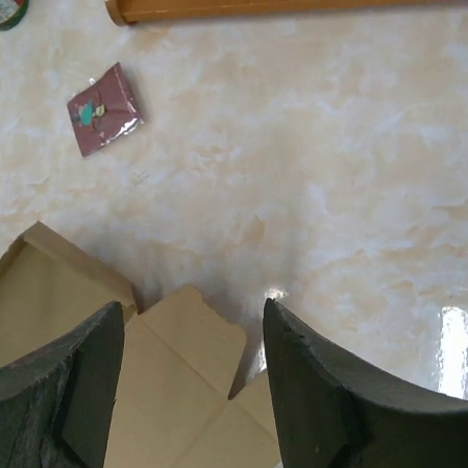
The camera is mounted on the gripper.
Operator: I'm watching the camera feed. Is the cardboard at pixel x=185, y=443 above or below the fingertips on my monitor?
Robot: Below
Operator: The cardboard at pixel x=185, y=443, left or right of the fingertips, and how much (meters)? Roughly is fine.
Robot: 0.01 meters left
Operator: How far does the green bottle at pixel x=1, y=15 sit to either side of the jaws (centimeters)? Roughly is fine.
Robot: 20 centimeters left
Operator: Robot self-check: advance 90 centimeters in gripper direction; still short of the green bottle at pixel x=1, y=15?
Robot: No
